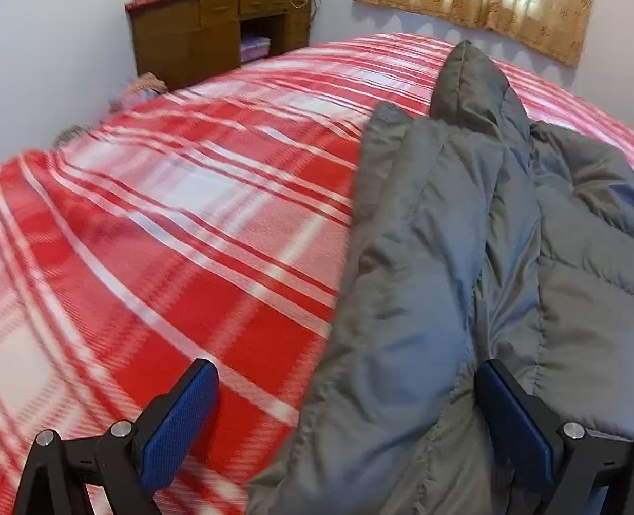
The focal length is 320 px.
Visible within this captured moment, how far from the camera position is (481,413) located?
0.085 metres

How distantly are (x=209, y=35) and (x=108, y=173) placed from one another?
58.60 inches

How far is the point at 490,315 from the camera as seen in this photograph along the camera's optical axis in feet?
0.333

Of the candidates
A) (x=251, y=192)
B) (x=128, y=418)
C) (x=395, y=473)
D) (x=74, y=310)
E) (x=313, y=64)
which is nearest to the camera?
(x=395, y=473)

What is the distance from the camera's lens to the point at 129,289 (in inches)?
5.78

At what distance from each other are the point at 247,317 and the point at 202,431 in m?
0.056

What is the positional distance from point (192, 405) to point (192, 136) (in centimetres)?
23.1

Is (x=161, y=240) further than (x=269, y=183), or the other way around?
(x=269, y=183)

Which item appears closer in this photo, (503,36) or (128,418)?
(128,418)

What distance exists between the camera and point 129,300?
0.467 feet

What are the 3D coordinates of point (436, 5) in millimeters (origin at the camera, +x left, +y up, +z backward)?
(-705, 1616, -1424)

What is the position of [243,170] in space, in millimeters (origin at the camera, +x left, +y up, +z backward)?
(53, 62, -215)

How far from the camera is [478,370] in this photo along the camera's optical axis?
0.299 ft

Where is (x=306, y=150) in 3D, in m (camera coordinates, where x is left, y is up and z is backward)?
(0.009, 0.084, -0.239)

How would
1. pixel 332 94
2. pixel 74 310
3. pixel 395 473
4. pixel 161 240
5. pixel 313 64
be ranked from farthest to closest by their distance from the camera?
1. pixel 313 64
2. pixel 332 94
3. pixel 161 240
4. pixel 74 310
5. pixel 395 473

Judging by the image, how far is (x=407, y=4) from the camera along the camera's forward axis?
1502mm

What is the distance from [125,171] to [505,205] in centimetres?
26.0

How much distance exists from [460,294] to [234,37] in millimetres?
1814

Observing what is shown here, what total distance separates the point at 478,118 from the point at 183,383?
0.616 ft

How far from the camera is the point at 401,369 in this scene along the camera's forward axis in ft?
0.267

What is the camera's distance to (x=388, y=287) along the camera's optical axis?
95 mm

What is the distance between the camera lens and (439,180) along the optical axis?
0.386 ft

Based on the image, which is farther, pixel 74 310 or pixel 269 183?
pixel 269 183
